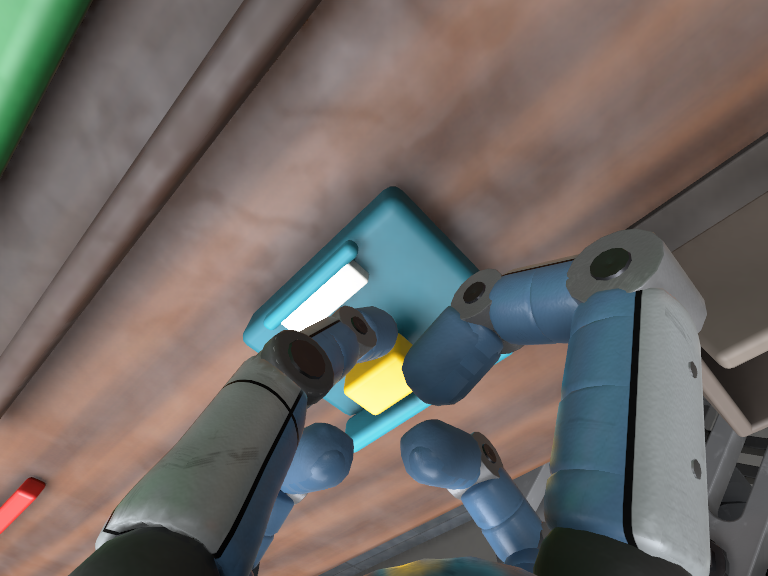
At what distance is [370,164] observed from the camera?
0.595 feet

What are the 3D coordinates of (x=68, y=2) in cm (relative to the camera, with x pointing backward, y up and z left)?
(-11.8, 8.3, 9.2)

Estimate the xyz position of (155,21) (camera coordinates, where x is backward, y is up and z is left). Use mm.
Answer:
(-139, 91, 78)

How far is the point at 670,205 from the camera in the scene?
18.4cm

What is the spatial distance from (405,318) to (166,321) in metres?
0.139

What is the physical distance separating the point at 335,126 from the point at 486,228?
84mm

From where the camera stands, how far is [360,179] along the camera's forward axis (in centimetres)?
18.5

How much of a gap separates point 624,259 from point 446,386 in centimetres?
4.0

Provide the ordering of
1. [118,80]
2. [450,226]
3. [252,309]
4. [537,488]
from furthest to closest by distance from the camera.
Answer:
[537,488]
[252,309]
[450,226]
[118,80]

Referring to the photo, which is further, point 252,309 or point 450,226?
point 252,309

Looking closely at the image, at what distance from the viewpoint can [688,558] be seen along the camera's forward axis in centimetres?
4.0

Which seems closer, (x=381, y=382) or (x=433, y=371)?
(x=433, y=371)

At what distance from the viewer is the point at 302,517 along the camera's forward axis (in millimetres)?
329

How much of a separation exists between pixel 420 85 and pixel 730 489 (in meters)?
0.444

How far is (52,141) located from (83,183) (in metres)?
0.018

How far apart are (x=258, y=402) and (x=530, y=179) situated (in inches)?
6.40

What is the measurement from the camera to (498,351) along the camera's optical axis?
0.277 ft

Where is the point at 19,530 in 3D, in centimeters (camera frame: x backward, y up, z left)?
(-35.0, -21.0, 31.6)

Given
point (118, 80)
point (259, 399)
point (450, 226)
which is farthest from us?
point (450, 226)

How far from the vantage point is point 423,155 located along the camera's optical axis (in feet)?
0.587

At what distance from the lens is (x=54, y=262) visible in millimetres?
189

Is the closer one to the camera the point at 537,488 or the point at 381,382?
the point at 381,382

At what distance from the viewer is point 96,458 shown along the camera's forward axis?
0.971ft
